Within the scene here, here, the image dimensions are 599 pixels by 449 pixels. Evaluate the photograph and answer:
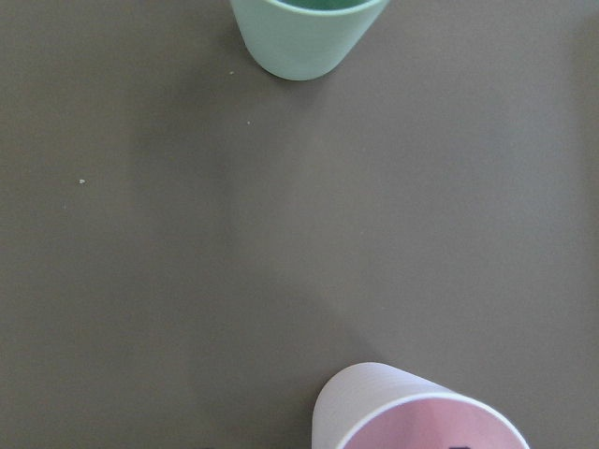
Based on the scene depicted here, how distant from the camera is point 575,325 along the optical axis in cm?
23.6

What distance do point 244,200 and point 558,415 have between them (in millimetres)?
202

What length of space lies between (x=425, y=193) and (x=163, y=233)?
5.41 inches

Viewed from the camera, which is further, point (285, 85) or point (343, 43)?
point (285, 85)

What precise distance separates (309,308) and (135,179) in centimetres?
10.9

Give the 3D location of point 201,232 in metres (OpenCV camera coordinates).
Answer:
(-0.049, 0.003, 0.219)

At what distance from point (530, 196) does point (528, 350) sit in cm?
8.3

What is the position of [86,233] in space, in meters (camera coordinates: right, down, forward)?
(-0.104, 0.003, 0.213)

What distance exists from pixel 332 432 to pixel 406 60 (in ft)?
0.619

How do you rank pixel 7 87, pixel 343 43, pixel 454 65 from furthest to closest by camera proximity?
pixel 454 65 > pixel 7 87 > pixel 343 43

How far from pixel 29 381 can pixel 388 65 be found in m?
0.240

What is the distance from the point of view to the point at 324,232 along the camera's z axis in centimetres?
22.5

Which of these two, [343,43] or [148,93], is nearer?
[343,43]

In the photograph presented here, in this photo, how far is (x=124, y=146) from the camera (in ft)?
0.714

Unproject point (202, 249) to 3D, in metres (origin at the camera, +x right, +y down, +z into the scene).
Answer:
(-0.049, 0.011, 0.218)

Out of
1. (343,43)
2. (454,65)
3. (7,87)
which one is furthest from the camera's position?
(454,65)

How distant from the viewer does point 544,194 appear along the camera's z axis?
0.239 metres

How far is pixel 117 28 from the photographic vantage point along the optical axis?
0.221 m

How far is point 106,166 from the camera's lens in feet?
0.708

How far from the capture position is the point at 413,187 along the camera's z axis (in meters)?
0.232

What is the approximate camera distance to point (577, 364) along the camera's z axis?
0.770 ft

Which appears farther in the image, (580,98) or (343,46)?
(580,98)

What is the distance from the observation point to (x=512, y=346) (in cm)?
23.1
